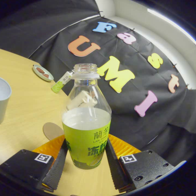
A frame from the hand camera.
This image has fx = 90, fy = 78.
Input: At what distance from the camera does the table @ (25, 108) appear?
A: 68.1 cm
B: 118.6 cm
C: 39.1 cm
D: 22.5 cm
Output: D: 22.5 cm
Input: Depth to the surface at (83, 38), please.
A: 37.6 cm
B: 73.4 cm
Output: B: 73.4 cm
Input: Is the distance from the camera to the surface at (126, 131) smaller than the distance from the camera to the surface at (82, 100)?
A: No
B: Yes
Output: A: No
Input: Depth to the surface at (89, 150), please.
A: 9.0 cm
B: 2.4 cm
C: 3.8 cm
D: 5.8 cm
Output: A: 9.0 cm
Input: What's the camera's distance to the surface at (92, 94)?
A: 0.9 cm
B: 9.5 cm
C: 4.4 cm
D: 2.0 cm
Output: B: 9.5 cm
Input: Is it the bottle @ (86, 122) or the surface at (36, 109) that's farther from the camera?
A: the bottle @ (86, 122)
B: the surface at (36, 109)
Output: B: the surface at (36, 109)
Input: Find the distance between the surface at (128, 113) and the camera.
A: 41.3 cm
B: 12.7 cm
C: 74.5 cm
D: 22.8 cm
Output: C: 74.5 cm
